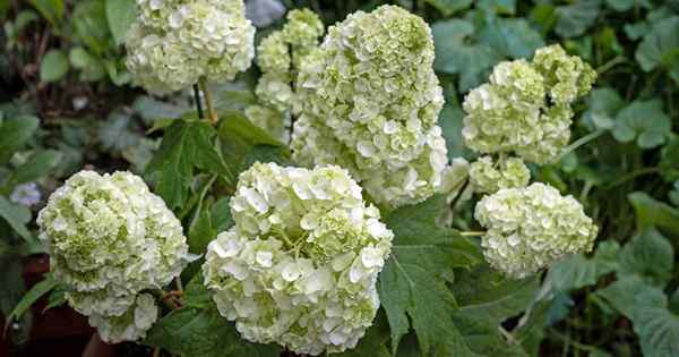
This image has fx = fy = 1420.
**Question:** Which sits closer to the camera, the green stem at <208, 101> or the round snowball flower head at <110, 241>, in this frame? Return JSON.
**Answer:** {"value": "round snowball flower head"}

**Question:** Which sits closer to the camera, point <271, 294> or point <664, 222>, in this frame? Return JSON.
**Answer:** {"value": "point <271, 294>"}

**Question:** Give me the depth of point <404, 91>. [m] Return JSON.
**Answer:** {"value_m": 1.30}

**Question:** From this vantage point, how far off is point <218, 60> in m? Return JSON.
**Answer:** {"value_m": 1.43}

